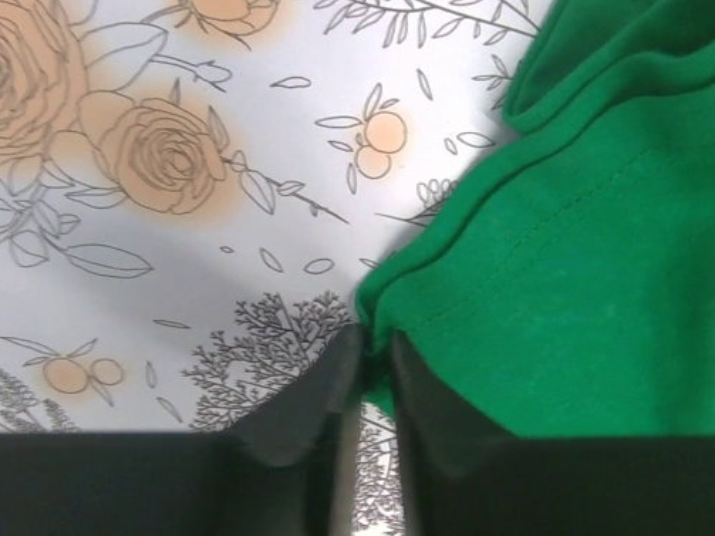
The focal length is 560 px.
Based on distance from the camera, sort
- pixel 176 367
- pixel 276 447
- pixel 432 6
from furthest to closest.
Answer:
pixel 176 367, pixel 432 6, pixel 276 447

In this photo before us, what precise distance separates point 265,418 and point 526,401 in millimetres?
97

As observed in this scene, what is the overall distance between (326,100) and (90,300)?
78 mm

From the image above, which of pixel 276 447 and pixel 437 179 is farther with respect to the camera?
pixel 437 179

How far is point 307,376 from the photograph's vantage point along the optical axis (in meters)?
0.11

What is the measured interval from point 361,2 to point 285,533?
0.11 m

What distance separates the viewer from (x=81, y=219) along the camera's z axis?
0.14 m

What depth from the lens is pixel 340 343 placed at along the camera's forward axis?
129 millimetres

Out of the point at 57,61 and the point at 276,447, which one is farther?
the point at 57,61

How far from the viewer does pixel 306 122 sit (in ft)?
0.43

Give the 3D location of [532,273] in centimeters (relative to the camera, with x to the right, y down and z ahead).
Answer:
(4.5, 0.1, 14.1)

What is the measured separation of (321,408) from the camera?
0.297 ft

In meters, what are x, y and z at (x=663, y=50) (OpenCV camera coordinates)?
(0.067, -0.048, 0.119)

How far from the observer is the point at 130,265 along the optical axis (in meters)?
0.14

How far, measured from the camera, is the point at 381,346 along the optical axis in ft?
0.48

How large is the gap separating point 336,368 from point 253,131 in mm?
59

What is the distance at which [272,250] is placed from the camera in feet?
0.46

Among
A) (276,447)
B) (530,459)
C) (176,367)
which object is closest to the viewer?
(530,459)

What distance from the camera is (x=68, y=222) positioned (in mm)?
136

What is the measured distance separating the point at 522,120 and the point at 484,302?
46 mm

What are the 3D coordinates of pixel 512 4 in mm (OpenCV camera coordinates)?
(35, -59, 123)

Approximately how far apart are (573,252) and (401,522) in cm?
10.1

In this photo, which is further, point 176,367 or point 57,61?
point 176,367
